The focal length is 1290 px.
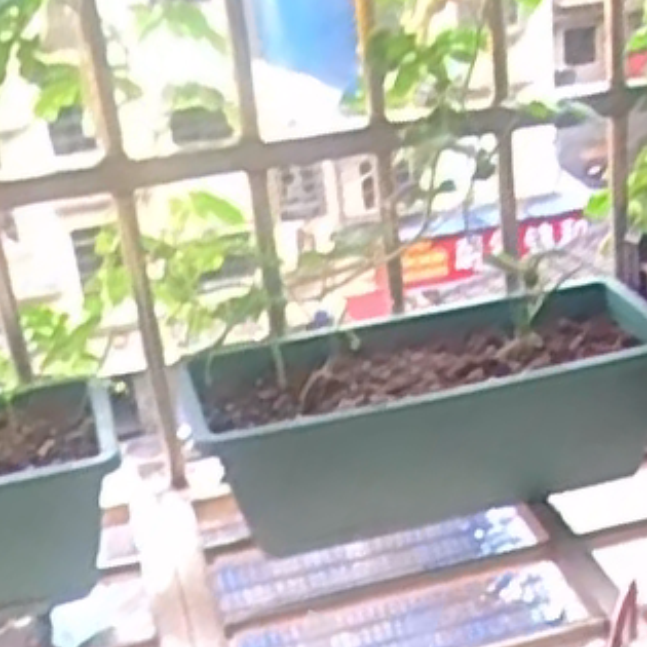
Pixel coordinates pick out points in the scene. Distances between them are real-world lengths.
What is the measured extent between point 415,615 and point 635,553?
214mm

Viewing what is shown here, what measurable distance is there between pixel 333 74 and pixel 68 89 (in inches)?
9.32

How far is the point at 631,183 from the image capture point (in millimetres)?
1342

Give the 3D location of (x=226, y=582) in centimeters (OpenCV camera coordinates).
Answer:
(-8.1, 21.8, 108.3)

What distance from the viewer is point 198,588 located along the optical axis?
43.52 inches

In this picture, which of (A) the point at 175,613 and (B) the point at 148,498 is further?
(B) the point at 148,498

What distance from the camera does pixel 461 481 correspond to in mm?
1165

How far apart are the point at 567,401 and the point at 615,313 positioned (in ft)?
0.585

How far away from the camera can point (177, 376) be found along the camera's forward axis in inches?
48.47

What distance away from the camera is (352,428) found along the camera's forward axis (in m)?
1.087

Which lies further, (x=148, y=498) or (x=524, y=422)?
(x=148, y=498)

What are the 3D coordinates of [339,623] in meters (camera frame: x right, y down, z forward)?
(0.014, 0.251, 1.068)

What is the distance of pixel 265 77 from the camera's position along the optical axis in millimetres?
1241

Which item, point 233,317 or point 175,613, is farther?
point 233,317

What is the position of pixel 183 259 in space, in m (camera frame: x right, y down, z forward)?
(-0.128, -0.058, 1.210)

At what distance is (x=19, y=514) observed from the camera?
104.4 cm

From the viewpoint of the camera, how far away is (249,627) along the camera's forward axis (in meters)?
1.055

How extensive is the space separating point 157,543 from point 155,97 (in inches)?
17.32

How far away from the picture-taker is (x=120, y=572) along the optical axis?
1.180 metres

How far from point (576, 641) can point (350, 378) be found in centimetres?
34.2

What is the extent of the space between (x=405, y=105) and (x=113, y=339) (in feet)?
1.164
